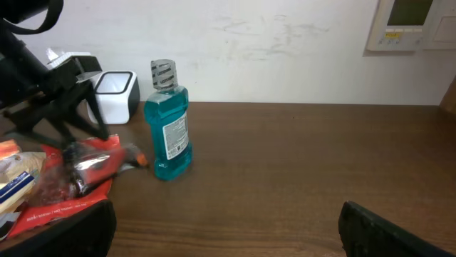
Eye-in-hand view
Q: What is the depth gap between the gripper fingertips and the blue bottle at (167, 103), along the approach direction only? (Unit: meters) Answer in a sentence.
A: For the fingertips to be even with the blue bottle at (167, 103), the arm must advance 0.214 m.
Q: Must the jaws be moved left so they line up with the blue bottle at (167, 103)?
A: yes
